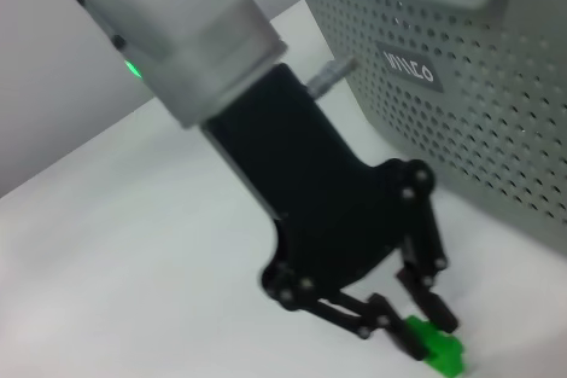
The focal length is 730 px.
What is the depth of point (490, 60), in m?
0.30
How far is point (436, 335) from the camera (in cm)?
33.0
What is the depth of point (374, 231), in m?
0.29
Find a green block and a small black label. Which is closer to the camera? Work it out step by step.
Green block: pixel (437, 347), depth ≈ 32.8 cm
Small black label: pixel (407, 69), depth ≈ 37.4 cm
Comparison: 32.8 < 37.4
Answer: green block
